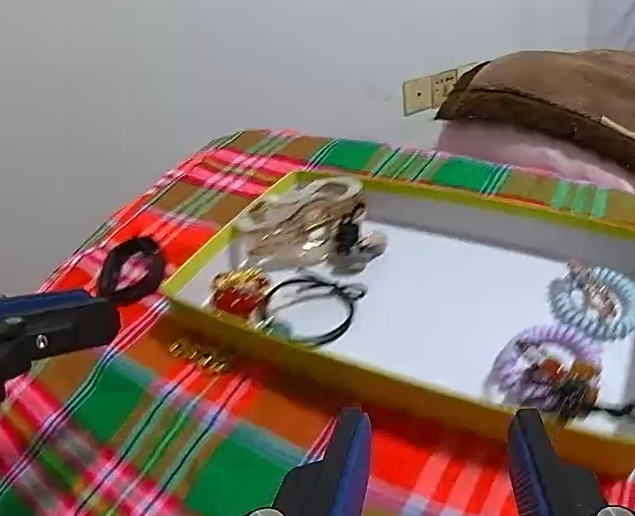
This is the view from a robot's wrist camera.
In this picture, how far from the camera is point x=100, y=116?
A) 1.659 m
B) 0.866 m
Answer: B
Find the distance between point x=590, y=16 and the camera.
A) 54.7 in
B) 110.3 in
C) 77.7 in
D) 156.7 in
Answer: A
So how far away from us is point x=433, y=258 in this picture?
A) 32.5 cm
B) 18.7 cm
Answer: A
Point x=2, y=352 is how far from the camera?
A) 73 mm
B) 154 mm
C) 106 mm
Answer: B
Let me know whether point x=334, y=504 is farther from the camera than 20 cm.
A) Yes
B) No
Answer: B
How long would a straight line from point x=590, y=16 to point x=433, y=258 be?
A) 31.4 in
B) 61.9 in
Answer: B
